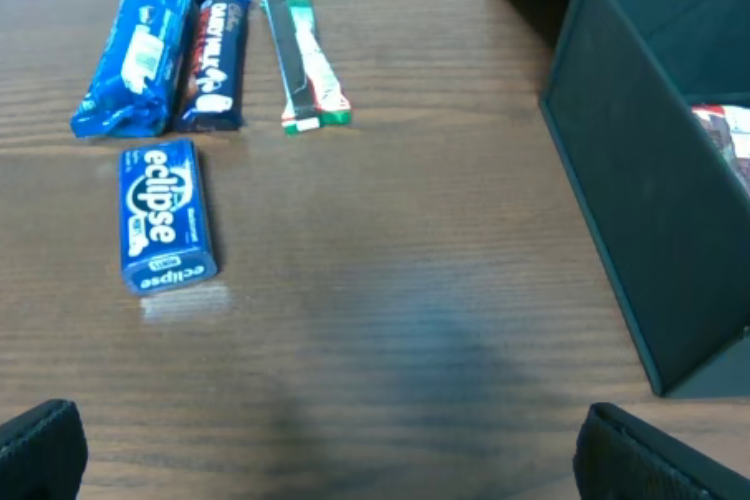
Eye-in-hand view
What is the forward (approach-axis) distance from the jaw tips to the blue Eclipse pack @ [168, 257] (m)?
0.137 meters
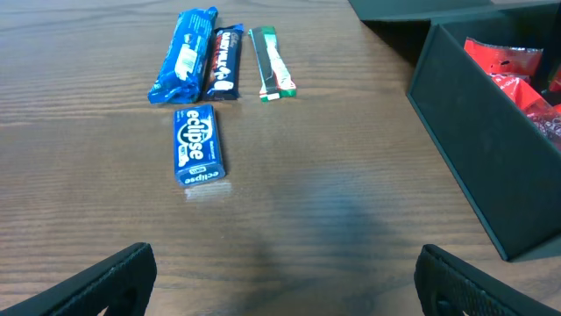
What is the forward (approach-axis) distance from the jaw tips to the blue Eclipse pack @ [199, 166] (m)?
0.136 meters
